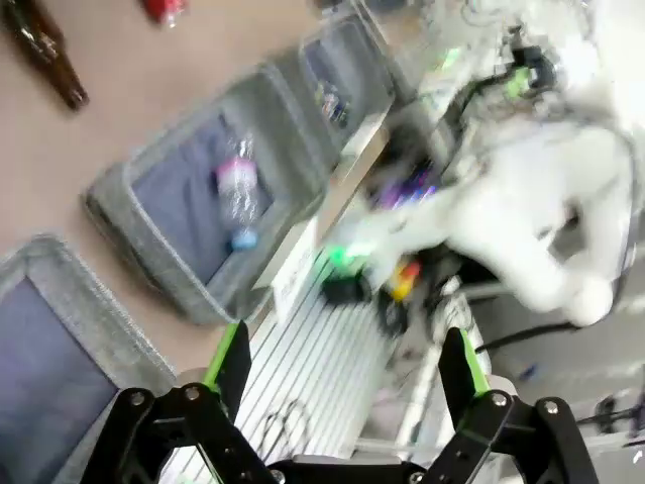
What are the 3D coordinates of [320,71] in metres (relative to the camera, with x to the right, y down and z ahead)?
(-0.004, -0.373, 0.742)

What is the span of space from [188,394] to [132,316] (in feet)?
1.103

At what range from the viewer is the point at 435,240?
805mm

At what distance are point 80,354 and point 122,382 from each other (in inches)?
2.19

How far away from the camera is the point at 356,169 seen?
79.9 centimetres

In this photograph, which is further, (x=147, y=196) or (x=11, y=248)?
(x=147, y=196)

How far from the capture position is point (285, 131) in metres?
0.524

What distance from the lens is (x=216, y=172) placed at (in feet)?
1.627

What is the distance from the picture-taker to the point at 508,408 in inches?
3.42

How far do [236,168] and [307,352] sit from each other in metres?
0.470

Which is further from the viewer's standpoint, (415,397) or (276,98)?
(415,397)

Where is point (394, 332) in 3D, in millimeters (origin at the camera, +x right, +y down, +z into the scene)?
(215, 272, 1064)

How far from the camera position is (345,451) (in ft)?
2.710

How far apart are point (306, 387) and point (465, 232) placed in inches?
18.71

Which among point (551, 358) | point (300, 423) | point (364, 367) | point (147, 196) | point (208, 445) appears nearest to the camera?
point (208, 445)

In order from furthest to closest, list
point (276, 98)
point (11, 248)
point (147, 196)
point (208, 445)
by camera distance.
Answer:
point (276, 98) → point (147, 196) → point (11, 248) → point (208, 445)

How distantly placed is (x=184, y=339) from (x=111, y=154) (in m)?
0.247

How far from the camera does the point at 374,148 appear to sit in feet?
2.936

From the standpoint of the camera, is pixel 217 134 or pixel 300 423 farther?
pixel 300 423

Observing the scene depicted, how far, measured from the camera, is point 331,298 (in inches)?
33.86

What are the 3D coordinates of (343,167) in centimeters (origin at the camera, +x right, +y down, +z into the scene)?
(3.9, -13.8, 66.7)

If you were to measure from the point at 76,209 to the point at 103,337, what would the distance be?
5.76 inches

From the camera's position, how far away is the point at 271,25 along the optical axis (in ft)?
2.136
